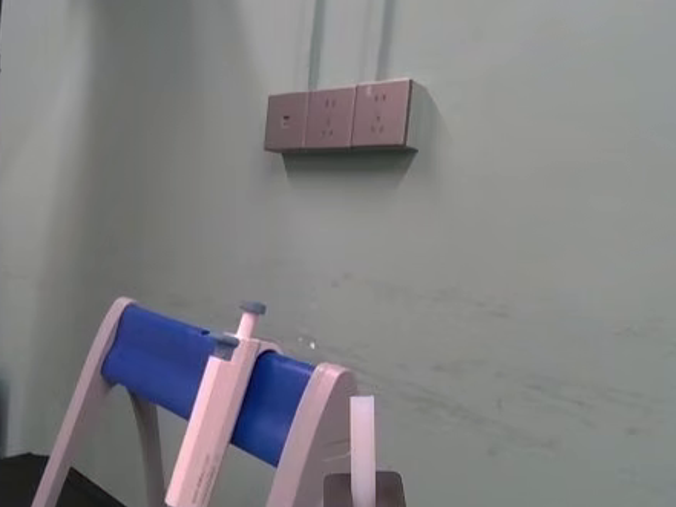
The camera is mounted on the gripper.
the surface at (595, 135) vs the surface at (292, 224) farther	the surface at (292, 224)
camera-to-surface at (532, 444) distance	680 mm
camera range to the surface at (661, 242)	612 mm
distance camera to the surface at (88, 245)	1346 mm
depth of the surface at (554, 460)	663 mm
